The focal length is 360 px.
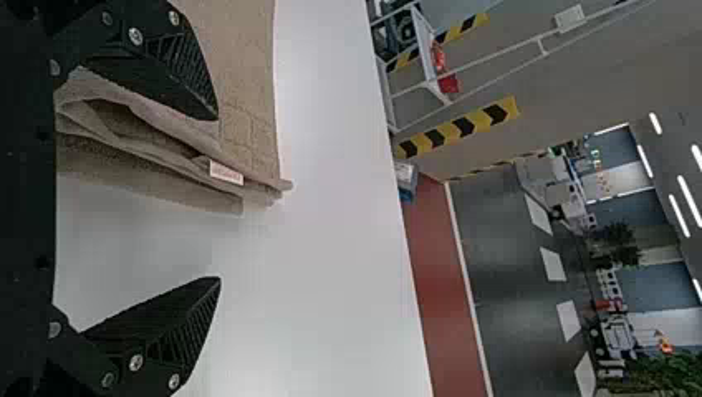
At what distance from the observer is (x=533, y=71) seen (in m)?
1.917

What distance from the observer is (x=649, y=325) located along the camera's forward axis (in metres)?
11.017

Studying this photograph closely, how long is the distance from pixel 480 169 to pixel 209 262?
2742mm

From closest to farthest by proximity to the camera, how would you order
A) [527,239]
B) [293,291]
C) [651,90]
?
[293,291], [651,90], [527,239]

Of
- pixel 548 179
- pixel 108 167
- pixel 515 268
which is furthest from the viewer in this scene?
pixel 548 179

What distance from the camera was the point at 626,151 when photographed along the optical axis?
35.918 feet

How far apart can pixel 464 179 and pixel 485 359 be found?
1.711 m

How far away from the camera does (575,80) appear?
179.9 cm

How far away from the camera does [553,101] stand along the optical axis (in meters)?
1.925

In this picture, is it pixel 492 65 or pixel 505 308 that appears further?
pixel 505 308

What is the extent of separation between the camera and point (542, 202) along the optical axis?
7550 mm

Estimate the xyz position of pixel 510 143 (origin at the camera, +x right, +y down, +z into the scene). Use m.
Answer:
(1.022, -0.357, 2.372)

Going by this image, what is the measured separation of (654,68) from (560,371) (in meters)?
4.249

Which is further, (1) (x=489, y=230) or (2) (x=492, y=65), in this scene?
(1) (x=489, y=230)

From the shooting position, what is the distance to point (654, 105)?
6.897 feet

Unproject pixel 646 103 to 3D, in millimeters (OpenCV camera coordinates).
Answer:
(1681, -543, 2063)

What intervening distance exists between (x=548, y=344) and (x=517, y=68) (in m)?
3.999

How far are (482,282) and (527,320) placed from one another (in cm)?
128.7

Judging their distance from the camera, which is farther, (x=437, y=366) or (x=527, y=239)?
(x=527, y=239)

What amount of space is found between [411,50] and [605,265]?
12859 millimetres

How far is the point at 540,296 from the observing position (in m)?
4.957

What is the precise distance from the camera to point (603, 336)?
7608 mm

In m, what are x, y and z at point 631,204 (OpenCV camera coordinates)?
(8.878, 0.236, 11.489)
